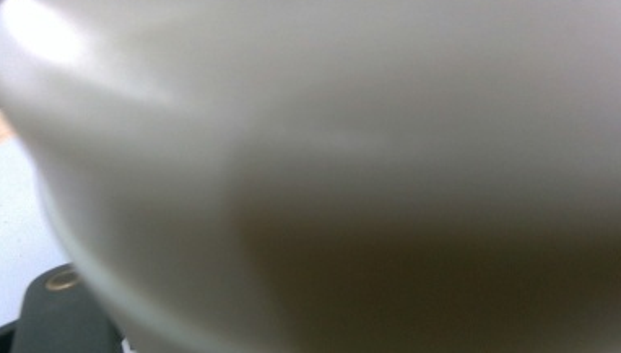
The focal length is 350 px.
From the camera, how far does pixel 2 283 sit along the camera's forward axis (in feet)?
0.474

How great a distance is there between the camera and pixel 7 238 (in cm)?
16.2

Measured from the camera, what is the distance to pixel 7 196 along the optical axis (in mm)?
182

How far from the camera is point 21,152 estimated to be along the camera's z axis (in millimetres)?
210
